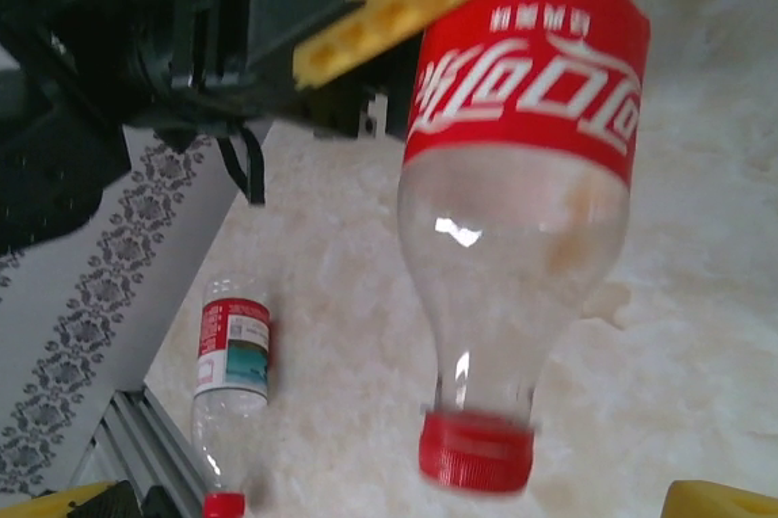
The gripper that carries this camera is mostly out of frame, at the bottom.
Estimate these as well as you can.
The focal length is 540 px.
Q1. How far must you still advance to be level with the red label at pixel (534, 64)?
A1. 6.8cm ahead.

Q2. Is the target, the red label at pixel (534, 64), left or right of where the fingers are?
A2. Looks like right.

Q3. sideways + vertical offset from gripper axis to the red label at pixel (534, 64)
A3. You'd move 3.2cm right and 6.9cm up.

